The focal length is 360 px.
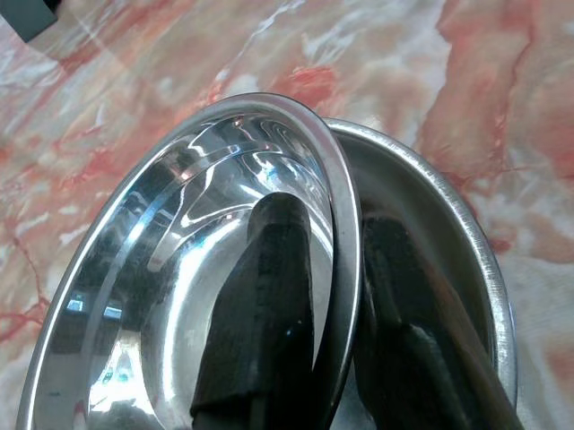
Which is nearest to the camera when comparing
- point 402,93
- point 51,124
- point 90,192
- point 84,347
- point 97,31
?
point 84,347

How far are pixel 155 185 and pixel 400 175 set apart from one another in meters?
0.109

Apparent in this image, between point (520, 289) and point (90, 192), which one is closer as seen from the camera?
point (520, 289)

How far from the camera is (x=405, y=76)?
0.199m

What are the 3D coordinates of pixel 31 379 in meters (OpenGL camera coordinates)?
(-0.099, -0.066, -0.143)

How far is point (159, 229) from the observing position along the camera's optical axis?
0.569 feet

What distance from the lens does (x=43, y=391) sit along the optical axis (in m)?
0.142

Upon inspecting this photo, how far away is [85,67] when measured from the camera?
15.59 inches

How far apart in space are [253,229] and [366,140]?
9.0 centimetres

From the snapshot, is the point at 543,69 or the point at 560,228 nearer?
the point at 560,228

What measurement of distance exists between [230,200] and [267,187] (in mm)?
22

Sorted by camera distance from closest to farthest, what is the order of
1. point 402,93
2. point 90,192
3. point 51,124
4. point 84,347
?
point 84,347 → point 402,93 → point 90,192 → point 51,124

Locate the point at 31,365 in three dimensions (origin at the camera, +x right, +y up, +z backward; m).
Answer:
(-0.101, -0.062, -0.146)

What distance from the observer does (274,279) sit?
0.063 m

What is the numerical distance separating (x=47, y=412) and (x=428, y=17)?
274 mm

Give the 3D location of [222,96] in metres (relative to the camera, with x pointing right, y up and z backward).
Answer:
(-0.043, 0.085, -0.263)

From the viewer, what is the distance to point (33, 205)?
0.984ft

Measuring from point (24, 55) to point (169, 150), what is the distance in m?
0.503

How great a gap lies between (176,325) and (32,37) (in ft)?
1.890

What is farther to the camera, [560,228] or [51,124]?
[51,124]

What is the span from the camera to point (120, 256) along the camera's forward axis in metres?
0.171

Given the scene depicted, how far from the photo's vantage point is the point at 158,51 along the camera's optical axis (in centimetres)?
34.1

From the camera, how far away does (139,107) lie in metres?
0.305
